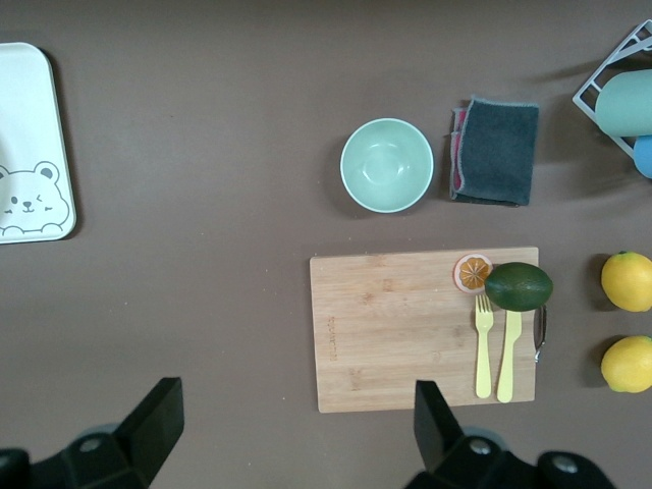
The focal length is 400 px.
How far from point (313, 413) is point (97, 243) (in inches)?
16.21

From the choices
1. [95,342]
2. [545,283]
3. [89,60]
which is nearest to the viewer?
[545,283]

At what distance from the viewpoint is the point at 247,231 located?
0.572 m

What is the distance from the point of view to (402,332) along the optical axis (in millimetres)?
579

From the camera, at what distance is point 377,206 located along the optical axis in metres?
0.529

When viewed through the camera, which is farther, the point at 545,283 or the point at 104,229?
the point at 104,229

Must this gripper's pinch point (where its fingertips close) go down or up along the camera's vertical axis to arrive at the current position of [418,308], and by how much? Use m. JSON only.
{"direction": "down", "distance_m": 0.030}

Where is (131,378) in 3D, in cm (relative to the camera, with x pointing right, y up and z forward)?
(-30.2, -20.4, 60.2)

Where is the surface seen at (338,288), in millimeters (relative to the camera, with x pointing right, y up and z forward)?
(15, -61, 570)

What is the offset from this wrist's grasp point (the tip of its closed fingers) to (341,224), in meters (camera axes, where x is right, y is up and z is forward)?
(0.030, 0.091, 0.407)

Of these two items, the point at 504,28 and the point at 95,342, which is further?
the point at 95,342

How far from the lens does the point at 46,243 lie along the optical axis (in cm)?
57.5

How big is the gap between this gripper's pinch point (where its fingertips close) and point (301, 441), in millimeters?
516

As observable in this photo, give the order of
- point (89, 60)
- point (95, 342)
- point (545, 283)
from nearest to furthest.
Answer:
point (545, 283) → point (89, 60) → point (95, 342)

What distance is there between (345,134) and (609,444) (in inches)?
24.85

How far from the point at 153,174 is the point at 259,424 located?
0.409 meters

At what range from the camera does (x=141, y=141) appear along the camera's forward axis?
0.556 metres

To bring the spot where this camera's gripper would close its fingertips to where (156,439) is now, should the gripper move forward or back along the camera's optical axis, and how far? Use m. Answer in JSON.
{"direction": "back", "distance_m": 0.038}

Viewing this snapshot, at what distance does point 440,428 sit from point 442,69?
536 mm

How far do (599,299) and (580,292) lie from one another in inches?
1.24

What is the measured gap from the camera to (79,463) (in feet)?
0.323

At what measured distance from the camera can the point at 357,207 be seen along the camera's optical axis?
56.8 centimetres

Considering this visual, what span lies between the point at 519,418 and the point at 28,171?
2.682 ft

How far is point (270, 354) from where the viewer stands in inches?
23.49

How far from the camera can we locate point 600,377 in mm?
600

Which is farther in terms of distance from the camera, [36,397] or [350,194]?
[36,397]

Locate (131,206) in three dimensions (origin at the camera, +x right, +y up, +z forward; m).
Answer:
(-0.284, 0.058, 0.568)
